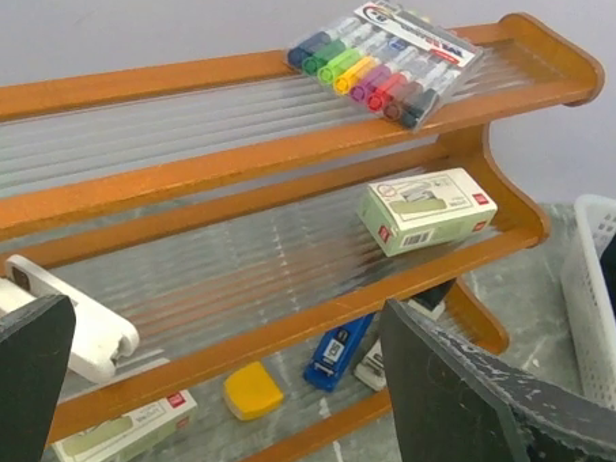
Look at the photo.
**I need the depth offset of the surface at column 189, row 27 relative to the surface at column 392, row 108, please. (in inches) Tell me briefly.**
It's 6.9in farther away.

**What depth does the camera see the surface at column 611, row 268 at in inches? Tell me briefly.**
I'd say 27.7in.

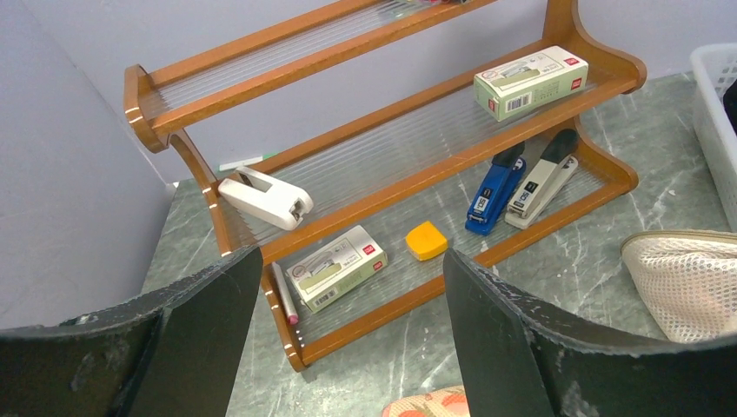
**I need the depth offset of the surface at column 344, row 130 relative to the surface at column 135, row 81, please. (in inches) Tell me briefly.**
It's 6.3in farther away.

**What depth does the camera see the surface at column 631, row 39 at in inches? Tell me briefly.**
I'd say 24.1in.

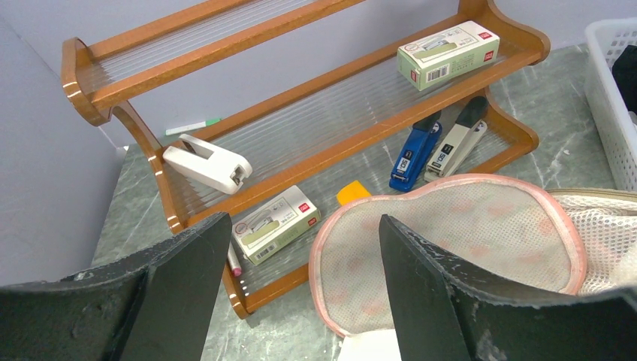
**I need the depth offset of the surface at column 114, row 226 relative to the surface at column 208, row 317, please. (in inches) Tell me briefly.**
It's 16.7in farther away.

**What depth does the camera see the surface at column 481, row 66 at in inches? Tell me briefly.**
I'd say 16.1in.

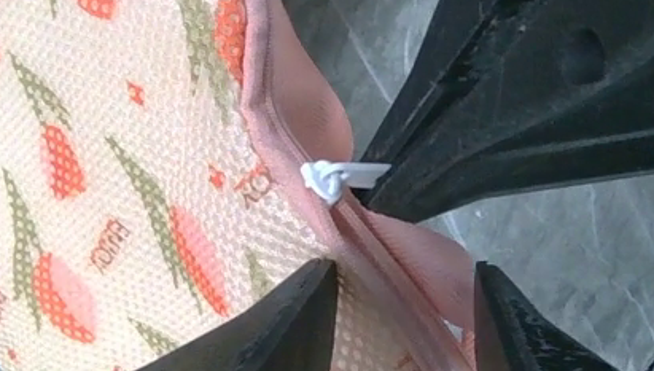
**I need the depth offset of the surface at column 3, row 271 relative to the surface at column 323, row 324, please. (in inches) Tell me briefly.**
It's 3.6in farther away.

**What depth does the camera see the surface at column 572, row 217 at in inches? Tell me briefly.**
I'd say 11.3in.

